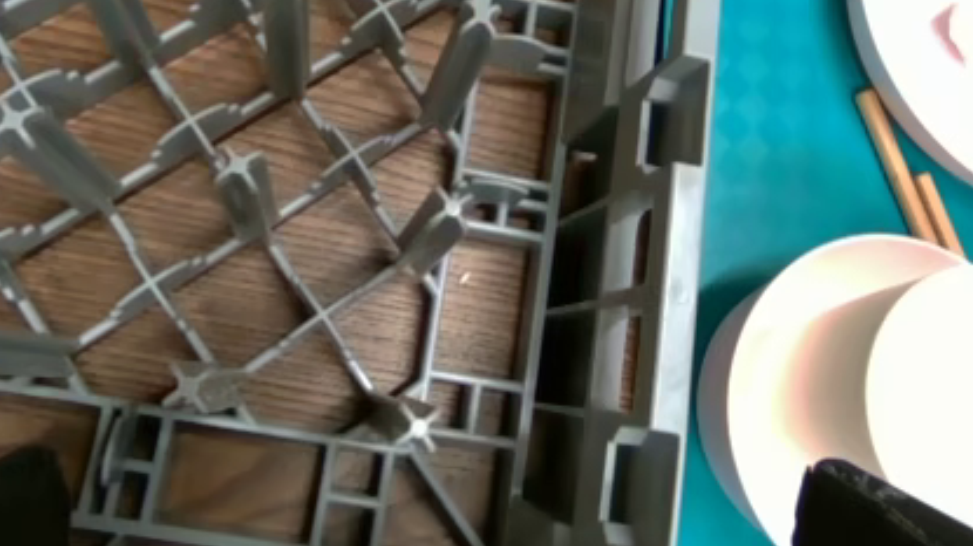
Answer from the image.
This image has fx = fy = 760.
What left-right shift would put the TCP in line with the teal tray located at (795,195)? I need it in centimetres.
right by 14.4 cm

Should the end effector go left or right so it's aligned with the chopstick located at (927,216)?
right

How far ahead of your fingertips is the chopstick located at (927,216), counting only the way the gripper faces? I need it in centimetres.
approximately 20.6 cm

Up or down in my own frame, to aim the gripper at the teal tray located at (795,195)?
down

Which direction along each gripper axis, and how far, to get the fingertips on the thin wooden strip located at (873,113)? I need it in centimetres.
right by 17.9 cm; down by 2.5 cm; forward by 22.8 cm

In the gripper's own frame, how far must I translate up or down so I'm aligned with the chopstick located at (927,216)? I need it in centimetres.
down by 6.1 cm

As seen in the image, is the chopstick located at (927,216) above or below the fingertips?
above

